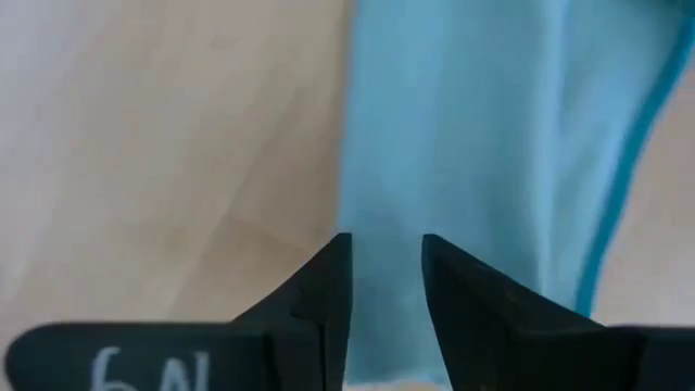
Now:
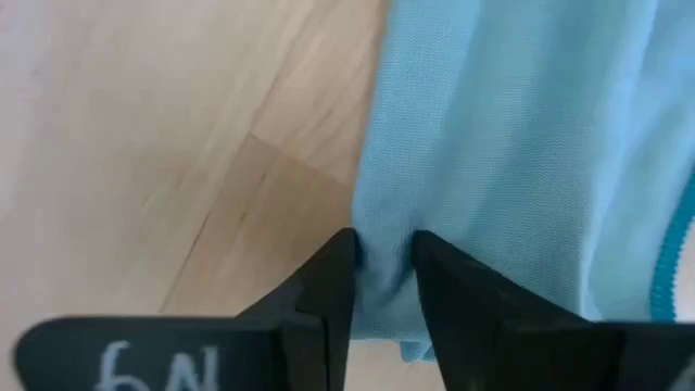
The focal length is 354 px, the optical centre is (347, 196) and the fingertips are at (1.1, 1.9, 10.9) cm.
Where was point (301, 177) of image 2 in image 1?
[273, 248]
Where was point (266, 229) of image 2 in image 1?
[242, 286]
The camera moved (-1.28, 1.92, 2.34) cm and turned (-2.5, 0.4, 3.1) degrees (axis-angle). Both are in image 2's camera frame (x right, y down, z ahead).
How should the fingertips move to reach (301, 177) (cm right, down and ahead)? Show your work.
In image 1: (273, 248)
Lens distortion: small
Corrected for the turn = (273, 248) rotated by (2.5, -0.4, -3.1) degrees = (273, 236)
Disparity in y = 236 - 177 = 59 px
Pixels from centre = 236 - 196 = 40 px
Depth = (focal length * move down - pixels from centre * move ahead) / disparity = (354 * 1.92 - 40 * 2.34) / 59 = (679.68 - 93.6) / 59 = 586.08 / 59 = 9.9 cm
Right of the camera = (x - centre x) * depth / focal length = (301 - 347) * 9.9 / 354 = -1.3 cm
Down from the camera = (y - centre y) * depth / focal length = (177 - 196) * 9.9 / 354 = -0.5 cm
From the fingertips = (right, down, depth) - fingertips = (-1.3, -0.5, 9.9) - (1.1, 1.9, 10.9) = (-2.4, -2.4, -1.0) cm
Between the fingers? no
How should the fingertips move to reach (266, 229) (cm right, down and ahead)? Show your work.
In image 1: (242, 286)
Lens distortion: small
Corrected for the turn = (242, 286) rotated by (2.5, -0.4, -3.1) degrees = (245, 275)
Disparity in y = 275 - 229 = 46 px
Pixels from centre = 275 - 196 = 79 px
Depth = (focal length * move down - pixels from centre * move ahead) / disparity = (354 * 1.92 - 79 * 2.34) / 46 = (679.68 - 184.86) / 46 = 494.82 / 46 = 10.8 cm
Right of the camera = (x - centre x) * depth / focal length = (266 - 347) * 10.8 / 354 = -2.5 cm
Down from the camera = (y - centre y) * depth / focal length = (229 - 196) * 10.8 / 354 = 1.0 cm
From the fingertips = (right, down, depth) - fingertips = (-2.5, 1.0, 10.8) - (1.1, 1.9, 10.9) = (-3.6, -0.9, -0.1) cm
Between the fingers? maybe
